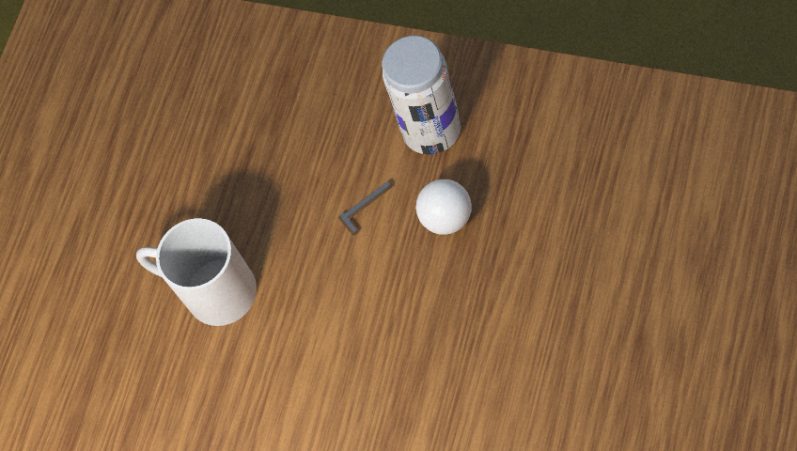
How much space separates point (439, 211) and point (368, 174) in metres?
0.121

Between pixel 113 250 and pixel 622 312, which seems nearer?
pixel 622 312

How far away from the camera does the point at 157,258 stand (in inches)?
57.14

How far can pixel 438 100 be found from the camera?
4.817 feet

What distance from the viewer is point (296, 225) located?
155.9cm

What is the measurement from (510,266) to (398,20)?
1080mm

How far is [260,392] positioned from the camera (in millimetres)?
1491

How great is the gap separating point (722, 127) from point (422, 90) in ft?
1.067

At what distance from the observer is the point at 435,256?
4.989ft

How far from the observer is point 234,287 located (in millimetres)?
1473

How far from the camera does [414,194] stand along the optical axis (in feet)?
5.093

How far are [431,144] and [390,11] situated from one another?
1.013 meters

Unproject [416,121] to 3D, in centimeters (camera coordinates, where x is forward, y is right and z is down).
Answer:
(149.4, 1.9, -10.5)

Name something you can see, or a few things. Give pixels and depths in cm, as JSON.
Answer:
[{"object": "ball", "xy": [444, 207], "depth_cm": 148.2}, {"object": "hex key", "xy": [362, 206], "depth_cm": 154.8}]

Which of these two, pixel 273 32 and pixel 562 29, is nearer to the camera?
pixel 273 32

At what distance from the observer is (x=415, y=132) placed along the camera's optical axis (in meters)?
1.519

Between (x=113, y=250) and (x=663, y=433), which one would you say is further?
(x=113, y=250)

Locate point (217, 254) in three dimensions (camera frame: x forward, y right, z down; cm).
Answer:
(153.9, -18.9, 3.0)
